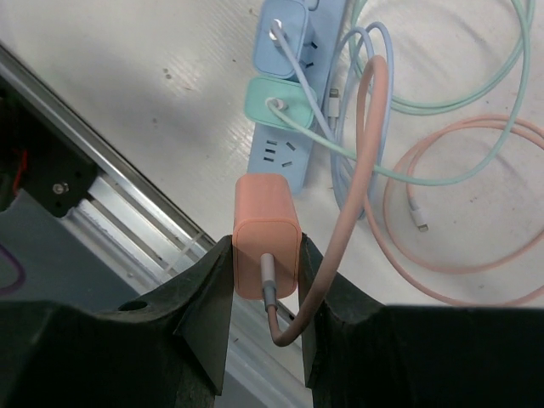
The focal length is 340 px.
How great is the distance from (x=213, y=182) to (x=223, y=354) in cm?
19.9

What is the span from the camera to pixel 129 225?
0.316 m

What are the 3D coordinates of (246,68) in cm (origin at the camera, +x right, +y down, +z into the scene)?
(-2.5, -10.5, 26.1)

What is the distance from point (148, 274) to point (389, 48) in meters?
0.288

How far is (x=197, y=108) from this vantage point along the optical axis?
0.276 meters

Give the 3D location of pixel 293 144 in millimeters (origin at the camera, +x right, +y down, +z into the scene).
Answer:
(11, -42, 242)

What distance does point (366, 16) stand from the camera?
236 millimetres

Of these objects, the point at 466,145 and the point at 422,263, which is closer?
the point at 466,145

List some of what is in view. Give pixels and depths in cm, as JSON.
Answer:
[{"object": "mint charger", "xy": [276, 104], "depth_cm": 19.4}, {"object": "blue power strip", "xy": [274, 155], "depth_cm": 24.7}, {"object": "peach plug", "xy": [266, 219], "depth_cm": 12.7}, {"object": "blue charger", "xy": [285, 41], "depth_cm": 18.2}]

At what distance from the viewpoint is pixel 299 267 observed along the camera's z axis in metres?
0.104

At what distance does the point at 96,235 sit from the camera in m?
0.322

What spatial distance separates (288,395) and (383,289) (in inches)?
5.94

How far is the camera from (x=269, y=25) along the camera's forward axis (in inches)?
7.29

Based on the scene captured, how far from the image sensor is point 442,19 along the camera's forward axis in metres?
0.228

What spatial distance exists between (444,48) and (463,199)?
11.2 cm

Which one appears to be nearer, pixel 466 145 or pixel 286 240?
pixel 286 240

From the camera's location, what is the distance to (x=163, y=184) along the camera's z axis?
30.0 cm

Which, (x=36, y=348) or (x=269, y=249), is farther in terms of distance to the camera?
(x=269, y=249)
